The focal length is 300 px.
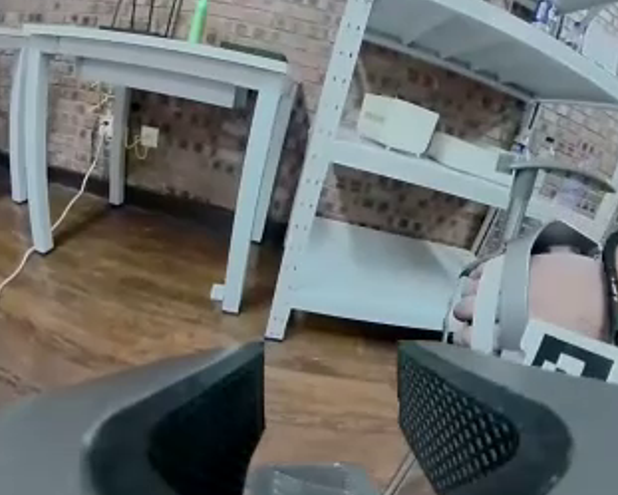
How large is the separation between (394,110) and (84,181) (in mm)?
1362

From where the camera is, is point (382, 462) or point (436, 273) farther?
point (436, 273)

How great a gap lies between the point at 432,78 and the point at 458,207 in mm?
629

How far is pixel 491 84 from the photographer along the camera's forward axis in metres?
1.03

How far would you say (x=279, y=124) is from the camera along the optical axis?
114.4 centimetres

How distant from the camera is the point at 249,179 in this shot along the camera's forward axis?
2.408ft

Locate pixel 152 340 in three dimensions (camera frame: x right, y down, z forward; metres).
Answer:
(-0.425, 0.262, 0.773)

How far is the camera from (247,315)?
96.7 centimetres

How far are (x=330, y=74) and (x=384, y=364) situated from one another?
2.722ft

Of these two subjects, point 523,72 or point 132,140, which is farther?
point 132,140

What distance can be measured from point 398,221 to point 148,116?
1260 mm

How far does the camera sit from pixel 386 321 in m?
0.86

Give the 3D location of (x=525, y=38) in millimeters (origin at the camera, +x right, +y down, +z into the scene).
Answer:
(510, -479, 492)

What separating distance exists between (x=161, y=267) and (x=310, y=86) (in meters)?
0.92

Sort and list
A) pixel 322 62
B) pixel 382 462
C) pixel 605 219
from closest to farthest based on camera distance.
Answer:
pixel 382 462 < pixel 605 219 < pixel 322 62

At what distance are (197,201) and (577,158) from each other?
1974 millimetres

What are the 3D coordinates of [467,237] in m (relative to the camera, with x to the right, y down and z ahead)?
(0.818, -0.034, 1.423)

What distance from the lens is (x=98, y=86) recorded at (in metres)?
1.11

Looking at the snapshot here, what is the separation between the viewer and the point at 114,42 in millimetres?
563

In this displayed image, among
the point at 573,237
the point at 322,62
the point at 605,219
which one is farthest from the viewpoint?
the point at 322,62

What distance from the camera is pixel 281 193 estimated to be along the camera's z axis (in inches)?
52.46

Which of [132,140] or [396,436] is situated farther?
[132,140]

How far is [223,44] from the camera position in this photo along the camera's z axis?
91.9cm
